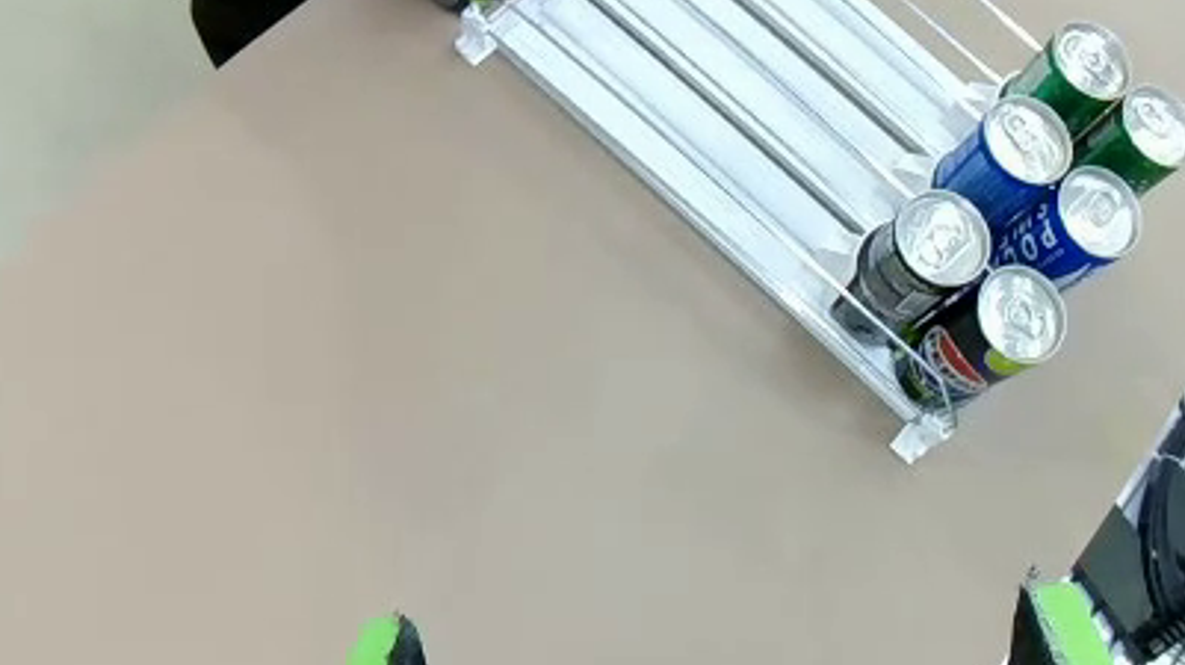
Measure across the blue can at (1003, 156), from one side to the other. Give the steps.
Physical span ≈ 4.6 cm
Edges: (976, 131), (1041, 192)
Apparent span = √((1041 − 976)² + (192 − 131)²) = 89 px
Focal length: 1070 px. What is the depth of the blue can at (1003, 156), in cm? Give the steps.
Depth = focal length × physical span ÷ apparent span = 1070 × 4.6 ÷ 89 = 55.3 cm
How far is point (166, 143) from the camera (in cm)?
60.8
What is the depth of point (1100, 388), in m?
0.657
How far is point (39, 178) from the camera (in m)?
1.477
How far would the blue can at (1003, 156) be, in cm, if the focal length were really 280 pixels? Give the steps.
Depth = focal length × physical span ÷ apparent span = 280 × 4.6 ÷ 89 = 14.5 cm
